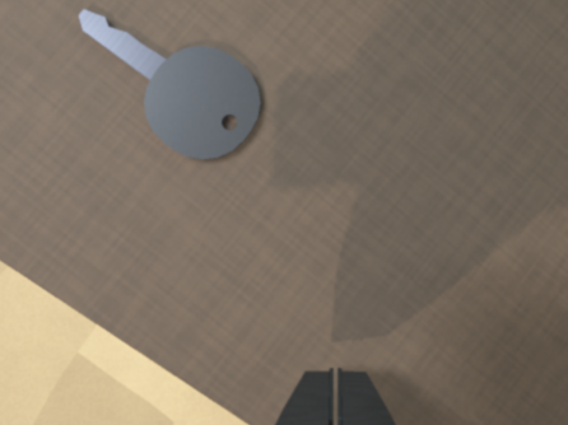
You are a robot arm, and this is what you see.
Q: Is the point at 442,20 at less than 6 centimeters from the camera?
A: Nope
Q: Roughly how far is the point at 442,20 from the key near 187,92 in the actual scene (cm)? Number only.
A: 7.0
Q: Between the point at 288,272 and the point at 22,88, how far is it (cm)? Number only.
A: 8.0
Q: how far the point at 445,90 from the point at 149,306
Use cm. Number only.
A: 9.5
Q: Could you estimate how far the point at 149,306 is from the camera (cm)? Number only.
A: 14.5
